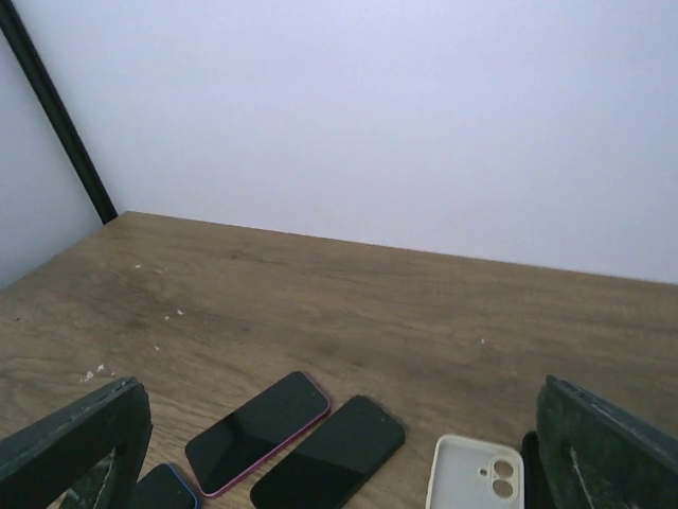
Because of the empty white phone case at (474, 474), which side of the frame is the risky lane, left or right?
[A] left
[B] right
B
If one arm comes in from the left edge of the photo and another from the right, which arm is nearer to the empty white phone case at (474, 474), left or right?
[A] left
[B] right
B
